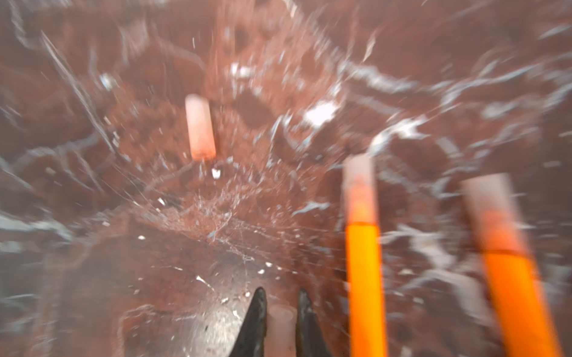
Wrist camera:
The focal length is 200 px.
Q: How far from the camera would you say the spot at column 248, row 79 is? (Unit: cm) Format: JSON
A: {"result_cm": 14.6}
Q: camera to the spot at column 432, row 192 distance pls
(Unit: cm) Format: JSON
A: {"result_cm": 11.9}
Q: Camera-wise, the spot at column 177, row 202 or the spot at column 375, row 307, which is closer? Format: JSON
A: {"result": "spot at column 375, row 307"}
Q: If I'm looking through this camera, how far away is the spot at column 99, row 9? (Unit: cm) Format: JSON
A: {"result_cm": 17.7}
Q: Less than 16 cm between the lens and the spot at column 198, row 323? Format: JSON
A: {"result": true}
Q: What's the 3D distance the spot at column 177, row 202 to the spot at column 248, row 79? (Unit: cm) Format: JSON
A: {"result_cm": 9.4}
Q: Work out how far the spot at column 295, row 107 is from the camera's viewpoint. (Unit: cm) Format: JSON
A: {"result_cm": 13.8}
